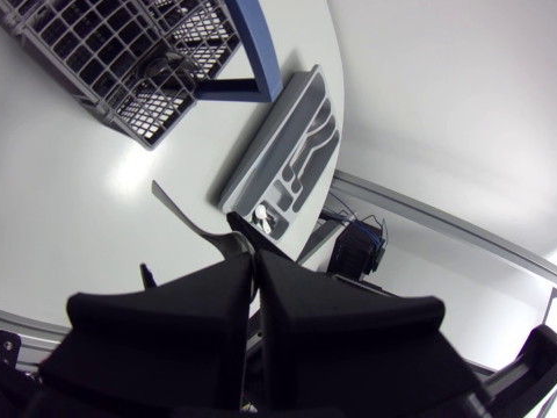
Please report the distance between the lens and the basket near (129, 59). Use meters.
0.148 meters
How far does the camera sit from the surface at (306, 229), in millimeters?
932 millimeters
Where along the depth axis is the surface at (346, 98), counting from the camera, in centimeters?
87.3 centimeters
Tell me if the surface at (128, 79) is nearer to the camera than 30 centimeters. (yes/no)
yes
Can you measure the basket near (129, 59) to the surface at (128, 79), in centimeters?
1.6 centimeters
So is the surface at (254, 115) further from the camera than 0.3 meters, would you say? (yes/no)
yes
